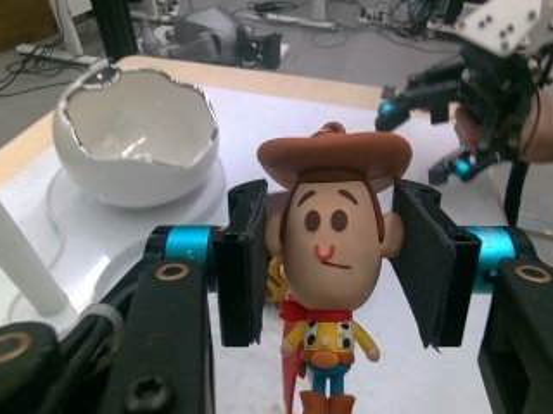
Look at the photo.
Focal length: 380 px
Locate the cowboy doll with one point. (329,259)
The point at (85,111) — depth in centimeters? A rough figure will do. Reply in plain English. About 32 cm.
At what distance from the camera does the point at (389,287) appear in centimeters? A rough figure will do. Reply in plain English. Approximately 31 cm.
